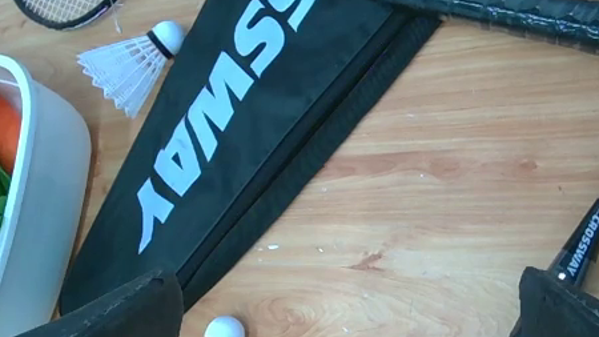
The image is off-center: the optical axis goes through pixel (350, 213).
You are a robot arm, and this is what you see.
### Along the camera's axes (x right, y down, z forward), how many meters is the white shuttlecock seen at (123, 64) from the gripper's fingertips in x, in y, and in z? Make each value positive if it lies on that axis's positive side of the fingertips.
(-0.169, -0.133, 0.288)

